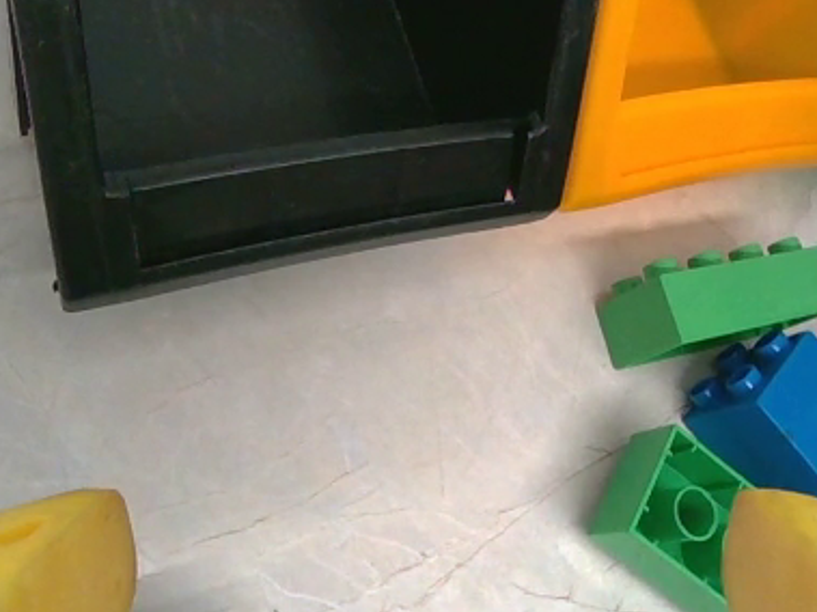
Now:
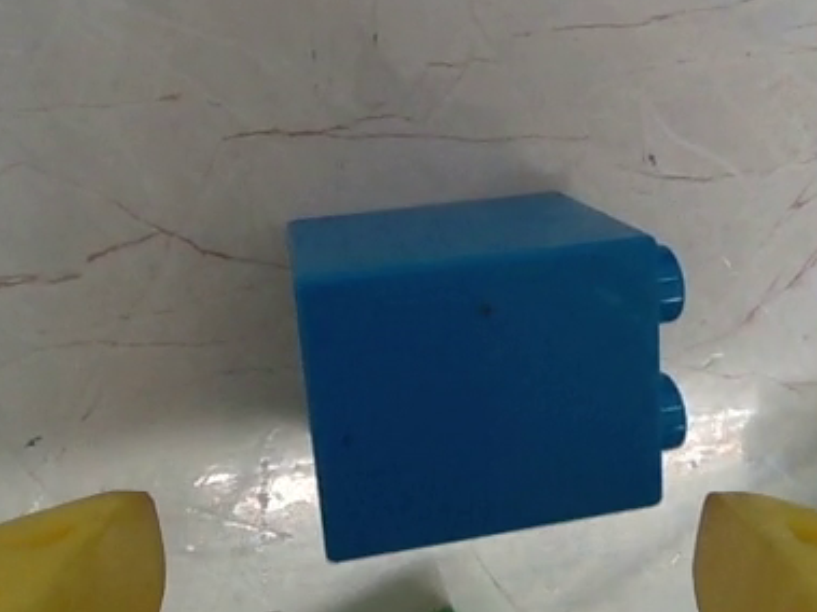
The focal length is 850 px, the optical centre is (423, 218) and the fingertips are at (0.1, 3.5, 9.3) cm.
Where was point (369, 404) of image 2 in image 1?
out of view
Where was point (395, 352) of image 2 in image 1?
out of view
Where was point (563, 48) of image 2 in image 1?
[202, 554]
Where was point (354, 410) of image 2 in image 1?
out of view
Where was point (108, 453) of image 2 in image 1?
out of view
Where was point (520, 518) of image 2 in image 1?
out of view
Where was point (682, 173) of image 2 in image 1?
out of view
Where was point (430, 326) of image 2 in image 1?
out of view
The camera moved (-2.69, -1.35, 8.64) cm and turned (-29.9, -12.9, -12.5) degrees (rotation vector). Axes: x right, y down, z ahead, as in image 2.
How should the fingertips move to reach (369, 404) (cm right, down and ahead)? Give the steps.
Match in image 1: out of view, so can't triangulate
Estimated depth: about 8.7 cm
Right of the camera = (x - centre x) * depth / focal length = (369 - 423) * 8.7 / 850 = -0.6 cm
Down from the camera = (y - centre y) * depth / focal length = (404 - 218) * 8.7 / 850 = 1.9 cm
Offset = (right, down, depth) - fingertips = (-0.6, 1.9, 8.7) - (0.1, 3.5, 9.3) = (-0.7, -1.6, -0.6) cm
Would closing now pinch that exact spot? maybe
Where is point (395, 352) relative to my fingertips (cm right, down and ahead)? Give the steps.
Match in image 1: out of view, so can't triangulate
Estimated depth: about 8.7 cm
Right of the camera = (x - centre x) * depth / focal length = (395 - 423) * 8.7 / 850 = -0.3 cm
Down from the camera = (y - centre y) * depth / focal length = (352 - 218) * 8.7 / 850 = 1.4 cm
Offset = (right, down, depth) - fingertips = (-0.3, 1.4, 8.7) - (0.1, 3.5, 9.3) = (-0.4, -2.1, -0.6) cm
Would closing now pinch that exact spot? no
